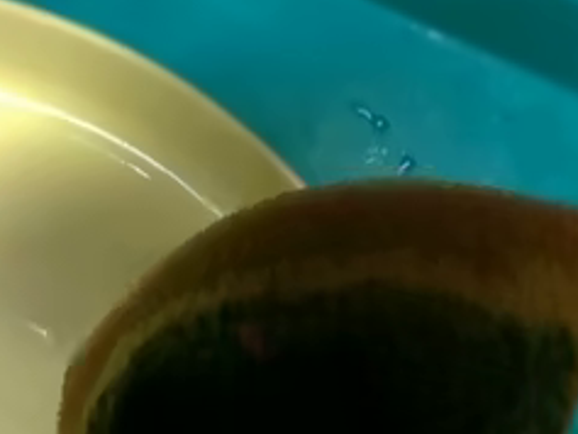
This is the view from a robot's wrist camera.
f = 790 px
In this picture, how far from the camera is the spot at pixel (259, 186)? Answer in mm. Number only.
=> 146
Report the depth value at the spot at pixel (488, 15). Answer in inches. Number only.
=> 6.0
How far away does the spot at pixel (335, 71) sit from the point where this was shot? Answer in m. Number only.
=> 0.152
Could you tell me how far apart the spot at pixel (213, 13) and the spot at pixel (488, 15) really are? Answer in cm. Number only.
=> 5.2
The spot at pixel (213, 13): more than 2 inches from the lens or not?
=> Yes
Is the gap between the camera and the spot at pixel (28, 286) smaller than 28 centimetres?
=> Yes
